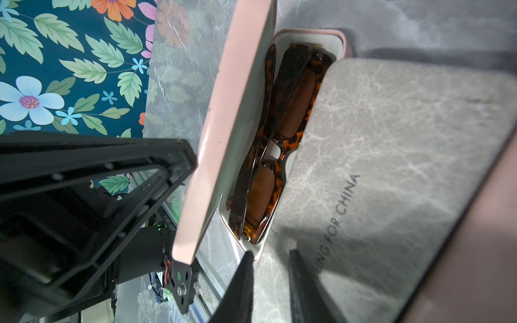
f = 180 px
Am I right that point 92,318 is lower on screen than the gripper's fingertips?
yes
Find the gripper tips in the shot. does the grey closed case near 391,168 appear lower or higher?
higher
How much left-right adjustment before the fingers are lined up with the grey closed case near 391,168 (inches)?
1.9 inches to the right
